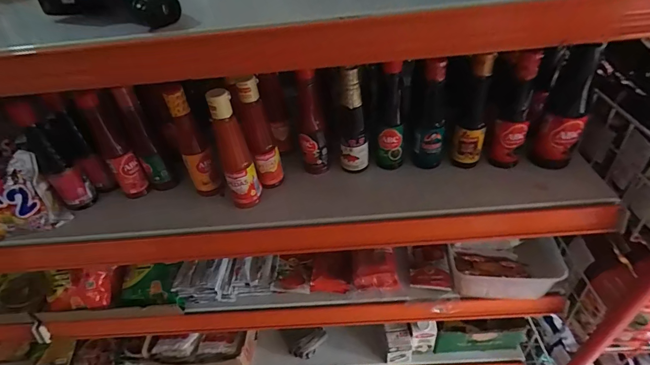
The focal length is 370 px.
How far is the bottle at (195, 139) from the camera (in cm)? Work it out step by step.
Edges: (169, 83), (212, 195)
True size ~ 16.0 cm
Size in pixels = sqrt((212 - 169)**2 + (195 - 83)**2) = 120 px
Depth = focal length * true size / size in pixels = 370 * 16.0 / 120 = 49.3 cm
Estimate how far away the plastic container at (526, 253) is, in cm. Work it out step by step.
Edges: (451, 272), (567, 267)
True size ~ 18.5 cm
Size in pixels = sqrt((567 - 451)**2 + (272 - 267)**2) = 116 px
Depth = focal length * true size / size in pixels = 370 * 18.5 / 116 = 59.0 cm
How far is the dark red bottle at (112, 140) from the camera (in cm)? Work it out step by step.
Edges: (80, 91), (142, 196)
True size ~ 16.6 cm
Size in pixels = sqrt((142 - 80)**2 + (196 - 91)**2) = 122 px
Depth = focal length * true size / size in pixels = 370 * 16.6 / 122 = 50.3 cm
